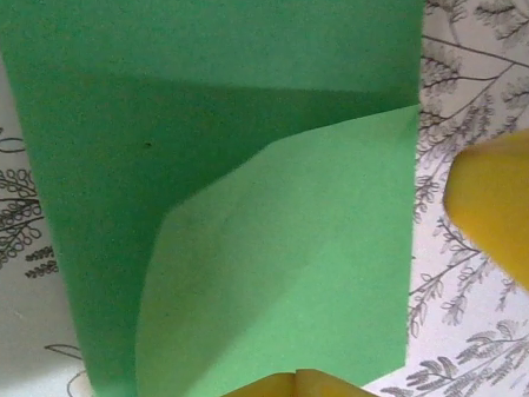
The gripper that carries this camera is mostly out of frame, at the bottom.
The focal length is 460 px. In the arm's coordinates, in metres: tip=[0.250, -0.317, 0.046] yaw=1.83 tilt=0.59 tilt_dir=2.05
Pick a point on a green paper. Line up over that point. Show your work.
Green paper: pixel (279, 269)
Where the gripper would land: (235, 332)
Gap right in the image: about 0.013 m
Gap up in the image: about 0.015 m
Image right, in the arm's axes = (cos(yaw), sin(yaw)) = (cos(1.83), sin(1.83)) = (-0.256, 0.967)
Image up, in the arm's axes = (-sin(yaw), cos(yaw)) = (-0.967, -0.256)
Move = gap right * image right + gap up * image up = 0.013 * (-0.256, 0.967) + 0.015 * (-0.967, -0.256) = (-0.018, 0.009) m
Goal = tip + move = (0.250, -0.317) + (-0.018, 0.009) = (0.232, -0.308) m
Distance to move = sqrt((-0.018)^2 + 0.009^2) = 0.02012 m
Lined up already (within 0.02 m)? 0.02012 >= 0.02, so no
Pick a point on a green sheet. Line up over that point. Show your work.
Green sheet: pixel (161, 60)
Where the gripper would land: (235, 332)
Gap right in the image: about -0.012 m
Gap up in the image: about 0.065 m
Image right, in the arm's axes = (cos(yaw), sin(yaw)) = (cos(1.83), sin(1.83)) = (-0.256, 0.967)
Image up, in the arm's axes = (-sin(yaw), cos(yaw)) = (-0.967, -0.256)
Move = gap right * image right + gap up * image up = -0.012 * (-0.256, 0.967) + 0.065 * (-0.967, -0.256) = (-0.060, -0.028) m
Goal = tip + move = (0.250, -0.317) + (-0.060, -0.028) = (0.190, -0.345) m
Distance to move = sqrt((-0.060)^2 + (-0.028)^2) = 0.066 m
Lined up already (within 0.02 m)? 0.066 >= 0.02, so no
